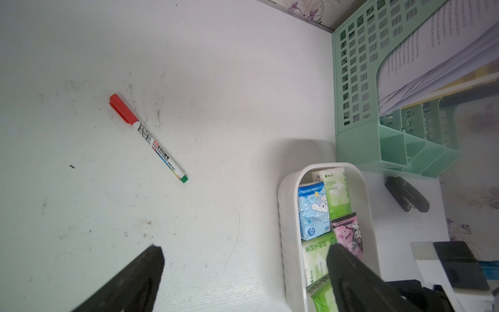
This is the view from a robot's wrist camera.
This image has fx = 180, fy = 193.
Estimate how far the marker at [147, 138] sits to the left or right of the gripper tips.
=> left by 5.4 in
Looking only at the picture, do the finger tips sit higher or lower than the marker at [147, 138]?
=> lower
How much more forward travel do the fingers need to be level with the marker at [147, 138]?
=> about 6.4 in
